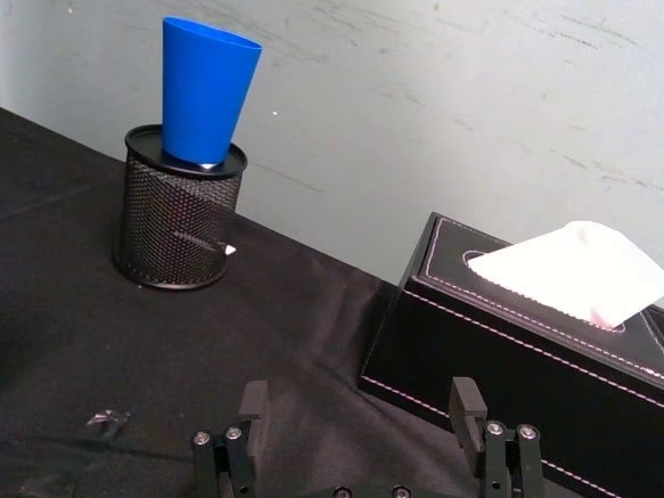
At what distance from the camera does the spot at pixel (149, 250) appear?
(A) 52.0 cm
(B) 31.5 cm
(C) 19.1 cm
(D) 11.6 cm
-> B
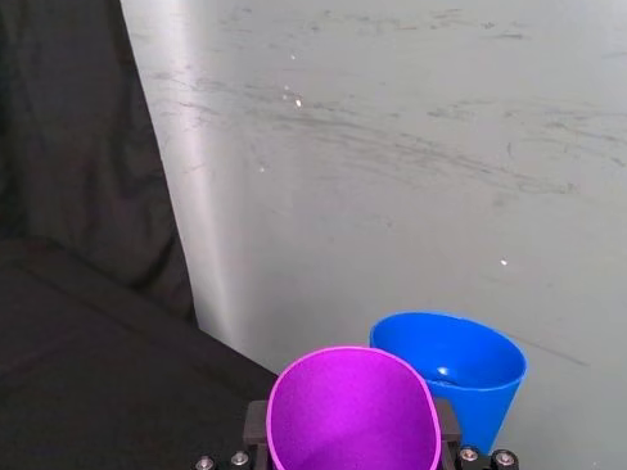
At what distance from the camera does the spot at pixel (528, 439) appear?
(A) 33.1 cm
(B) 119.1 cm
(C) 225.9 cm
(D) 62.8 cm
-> D
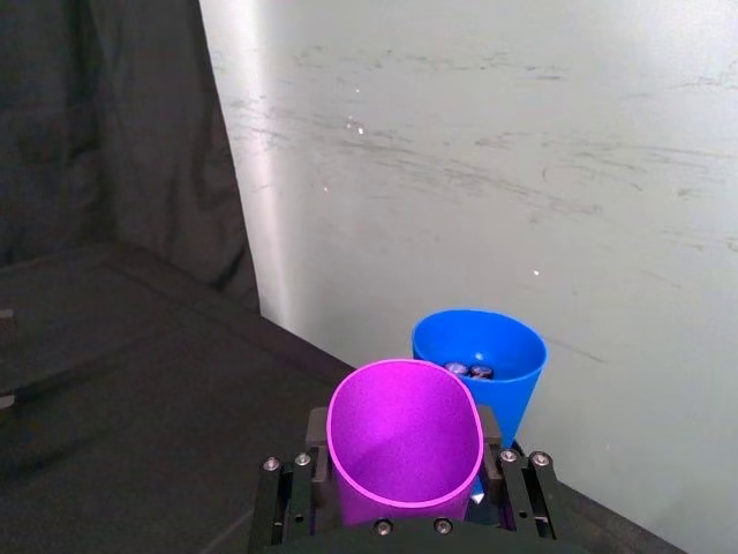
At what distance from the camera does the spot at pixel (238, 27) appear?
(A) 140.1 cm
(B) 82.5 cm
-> B
